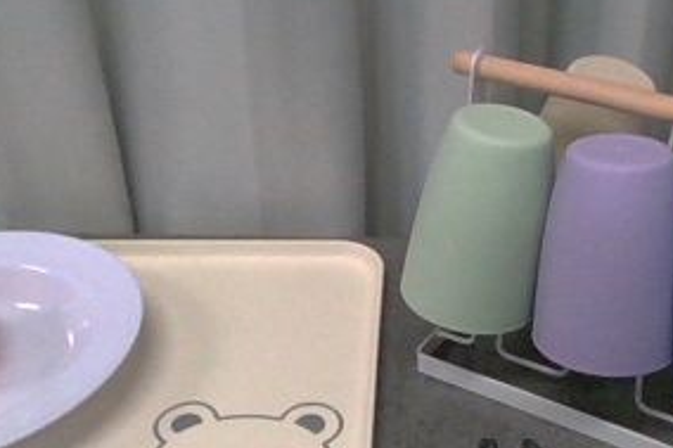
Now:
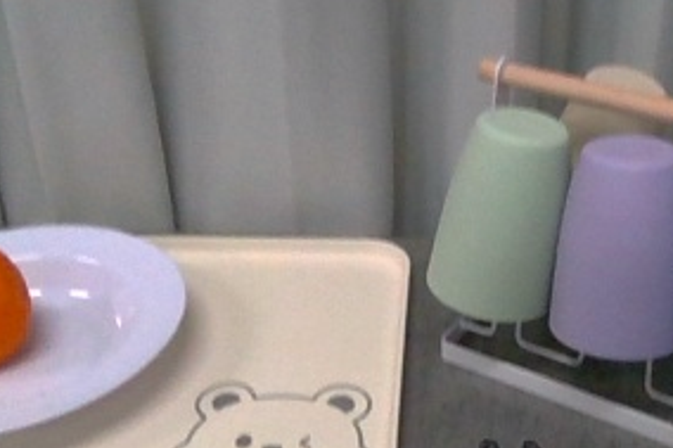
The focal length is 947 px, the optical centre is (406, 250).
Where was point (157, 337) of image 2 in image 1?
[113, 353]
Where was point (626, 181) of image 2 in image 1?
[614, 185]
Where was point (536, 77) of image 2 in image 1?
[515, 69]
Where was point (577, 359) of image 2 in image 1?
[562, 371]
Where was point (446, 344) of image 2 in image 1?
[423, 356]
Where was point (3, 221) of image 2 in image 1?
out of view
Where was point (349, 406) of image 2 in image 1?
[319, 426]
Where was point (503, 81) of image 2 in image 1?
[480, 75]
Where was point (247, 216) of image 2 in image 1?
[211, 218]
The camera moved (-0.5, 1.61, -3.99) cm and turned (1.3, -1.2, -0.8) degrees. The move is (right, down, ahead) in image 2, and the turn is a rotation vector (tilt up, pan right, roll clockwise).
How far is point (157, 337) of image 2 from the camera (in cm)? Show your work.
Same point in image 1: (113, 353)
Lens distortion: small
With the camera's turn undone = (113, 353) rotated by (-1.3, 1.2, 0.8) degrees = (132, 370)
Shift in y = 370 - 337 = 33 px
Pixels from centre = 370 - 250 = 120 px
Depth = (focal length · move down - pixels from centre · move ahead) / shift = (947 · 1.61 - 120 · (-3.99)) / 33 = (1524.67 - (-478.8)) / 33 = 2003.47 / 33 = 60.7 cm
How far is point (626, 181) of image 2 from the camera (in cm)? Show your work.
Same point in image 1: (614, 185)
Lens distortion: small
With the camera's turn undone = (614, 185) rotated by (-1.3, 1.2, 0.8) degrees = (635, 209)
Shift in y = 209 - 181 = 28 px
Pixels from centre = 209 - 250 = -41 px
Depth = (focal length · move down - pixels from centre · move ahead) / shift = (947 · 1.61 - (-41) · (-3.99)) / 28 = (1524.67 - 163.59) / 28 = 1361.08 / 28 = 48.6 cm
